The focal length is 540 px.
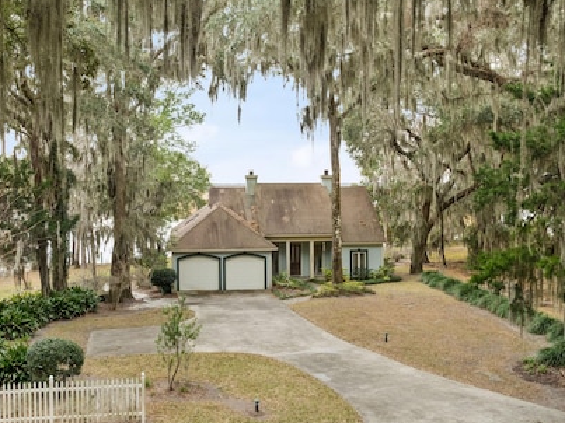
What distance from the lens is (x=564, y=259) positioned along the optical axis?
960cm

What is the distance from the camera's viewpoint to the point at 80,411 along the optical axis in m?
8.67

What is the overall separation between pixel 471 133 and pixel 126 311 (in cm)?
1396

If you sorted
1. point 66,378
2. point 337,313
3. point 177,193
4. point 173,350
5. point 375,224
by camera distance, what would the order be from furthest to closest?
point 375,224 > point 177,193 > point 337,313 > point 173,350 > point 66,378

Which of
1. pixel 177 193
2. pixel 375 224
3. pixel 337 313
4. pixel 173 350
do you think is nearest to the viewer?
pixel 173 350

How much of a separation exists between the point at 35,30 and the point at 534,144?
8.67 m

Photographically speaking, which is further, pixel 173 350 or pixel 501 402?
pixel 173 350

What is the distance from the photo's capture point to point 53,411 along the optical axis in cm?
862

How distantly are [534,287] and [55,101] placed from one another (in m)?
9.56

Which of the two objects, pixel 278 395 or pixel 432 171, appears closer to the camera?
pixel 278 395

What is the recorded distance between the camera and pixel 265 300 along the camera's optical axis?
21.7 metres

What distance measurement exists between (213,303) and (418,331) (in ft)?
27.3

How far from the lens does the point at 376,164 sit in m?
30.7

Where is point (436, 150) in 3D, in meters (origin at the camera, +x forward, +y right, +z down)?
(22.11, 6.29, -2.50)

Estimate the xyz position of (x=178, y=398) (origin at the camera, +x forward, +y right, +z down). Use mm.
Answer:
(9801, -1913, 3438)

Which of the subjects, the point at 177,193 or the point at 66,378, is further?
the point at 177,193

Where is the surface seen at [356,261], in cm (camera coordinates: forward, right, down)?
(2747, 377, 254)

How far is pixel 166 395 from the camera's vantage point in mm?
9925

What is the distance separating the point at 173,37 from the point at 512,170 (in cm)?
1172

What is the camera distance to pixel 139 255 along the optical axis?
2152 centimetres

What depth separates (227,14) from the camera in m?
17.2

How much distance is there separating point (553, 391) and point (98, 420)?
8.64 metres

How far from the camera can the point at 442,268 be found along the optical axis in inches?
1202
